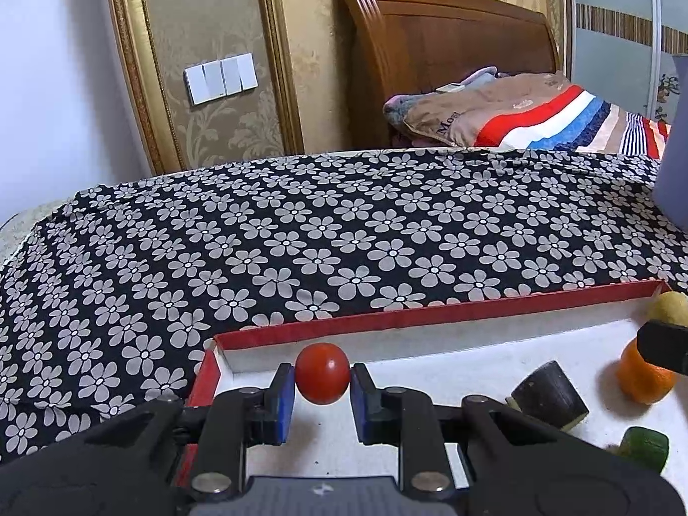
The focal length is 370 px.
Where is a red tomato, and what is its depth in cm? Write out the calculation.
Location: (321, 364)
Edge pixels: (322, 342), (322, 404)
Size in pixels = 404 − 342 = 62 px
True size ≈ 2.4 cm
Distance from the camera = focal length × true size ÷ size in pixels = 370 × 2.4 ÷ 62 = 14.3 cm
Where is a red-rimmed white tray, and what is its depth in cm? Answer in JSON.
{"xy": [451, 352], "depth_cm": 21.3}
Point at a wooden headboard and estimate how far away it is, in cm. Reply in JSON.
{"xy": [421, 37], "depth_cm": 101.1}
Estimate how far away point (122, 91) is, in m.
0.669
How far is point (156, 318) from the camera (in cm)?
27.7
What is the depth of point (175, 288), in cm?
30.5
